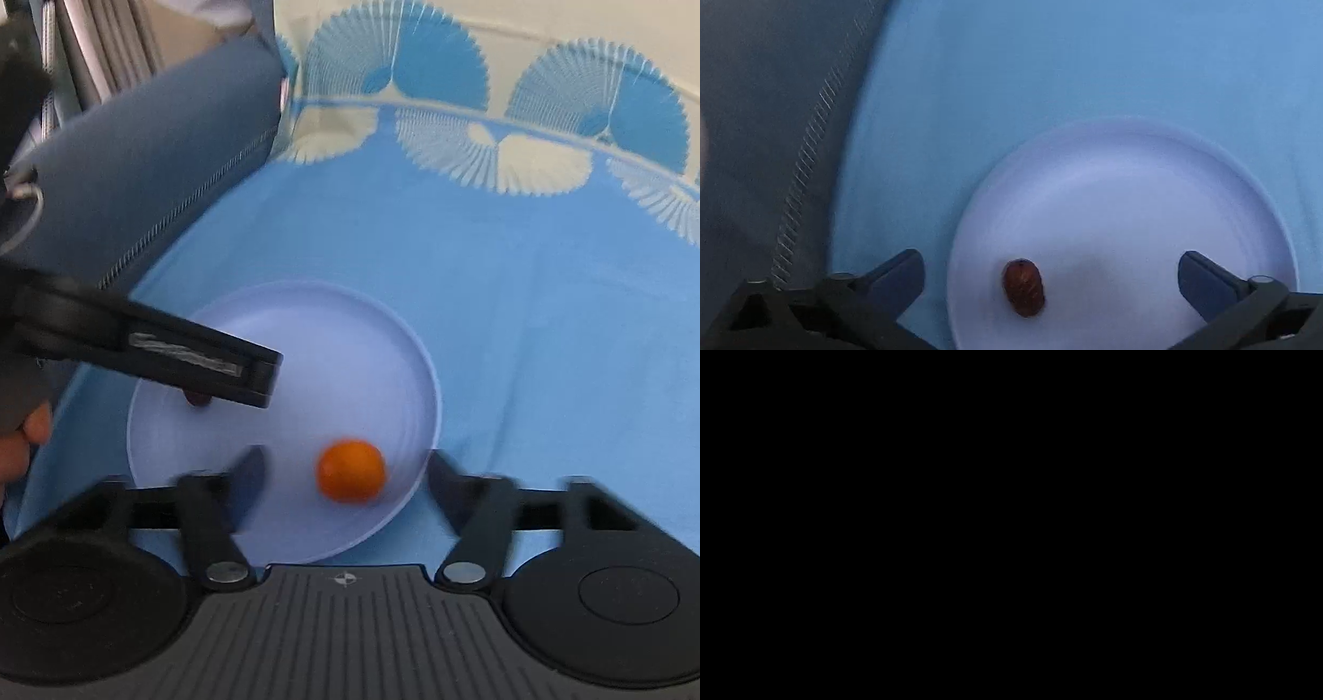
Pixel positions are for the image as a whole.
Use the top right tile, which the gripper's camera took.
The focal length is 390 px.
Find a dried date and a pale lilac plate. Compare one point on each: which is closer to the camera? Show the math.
Dried date: pixel (1022, 288), depth ≈ 19.1 cm
Pale lilac plate: pixel (1170, 145), depth ≈ 24.4 cm
Comparison: 19.1 < 24.4
Answer: dried date
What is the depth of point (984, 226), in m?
0.22
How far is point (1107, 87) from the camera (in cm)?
29.4
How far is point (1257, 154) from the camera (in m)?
0.27
